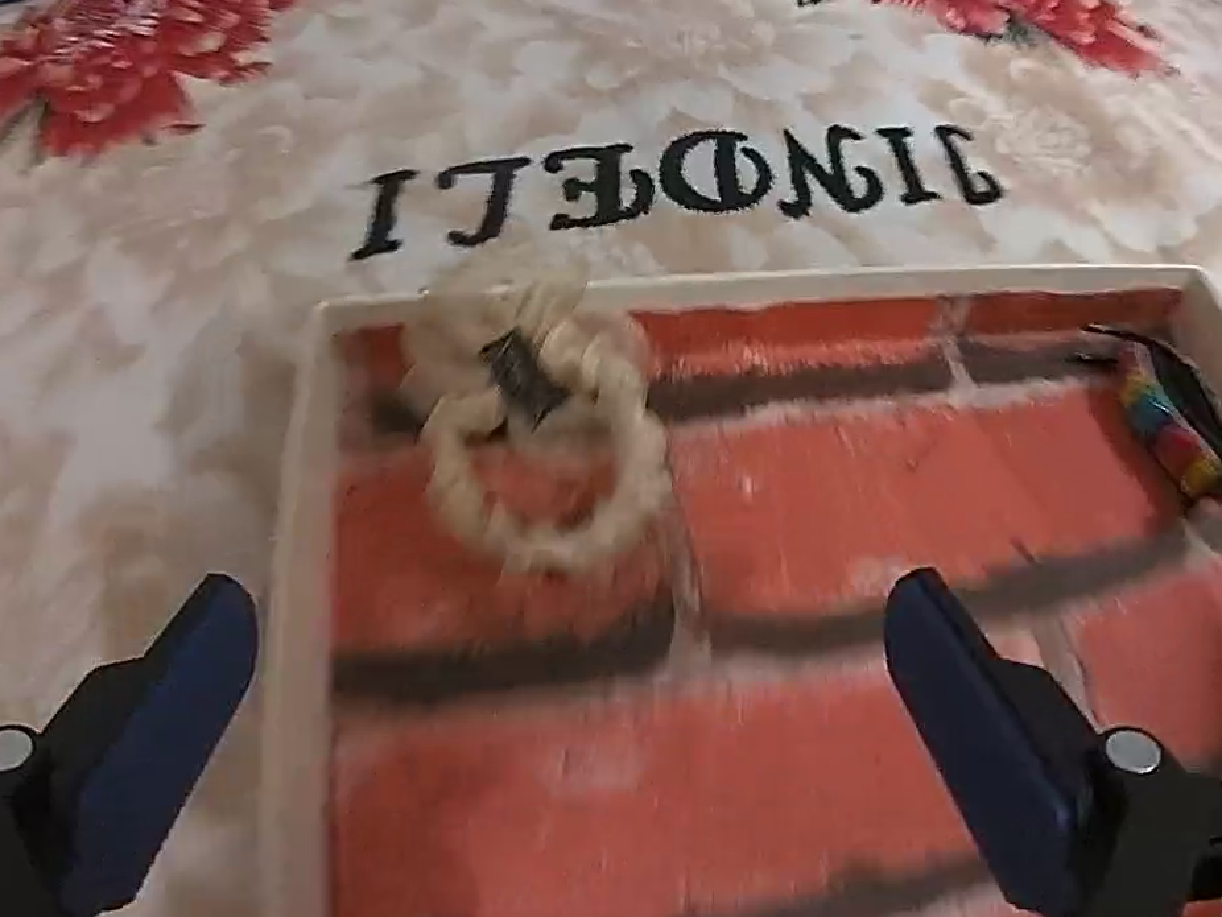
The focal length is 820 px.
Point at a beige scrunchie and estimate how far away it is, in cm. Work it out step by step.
Position in the image: (474, 302)
Endpoints: (423, 439), (645, 389)
Apparent span = √((645 − 423)² + (439 − 389)²) = 228 px
Physical span ≈ 6.1 cm
Distance = focal length × physical span ÷ apparent span = 820 × 6.1 ÷ 228 = 21.9 cm
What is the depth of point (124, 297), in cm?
28.5
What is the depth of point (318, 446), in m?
0.217
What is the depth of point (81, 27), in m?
0.438
